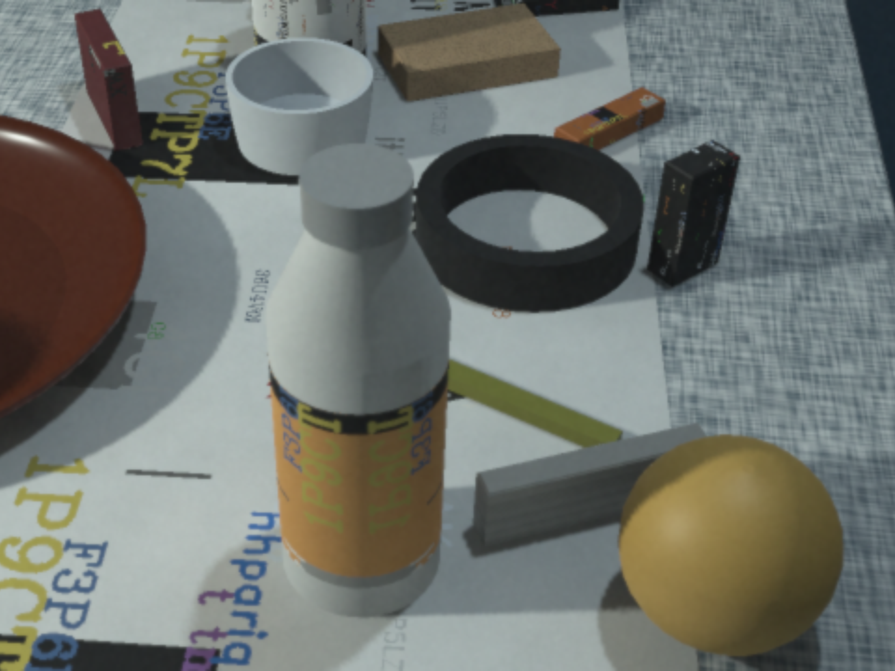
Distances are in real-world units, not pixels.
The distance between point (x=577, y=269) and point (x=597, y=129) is 11.8 cm.
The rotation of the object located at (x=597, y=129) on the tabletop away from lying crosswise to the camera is 41 degrees.
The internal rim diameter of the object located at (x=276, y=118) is 6.2 cm.
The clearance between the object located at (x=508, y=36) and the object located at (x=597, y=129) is 4.4 cm.
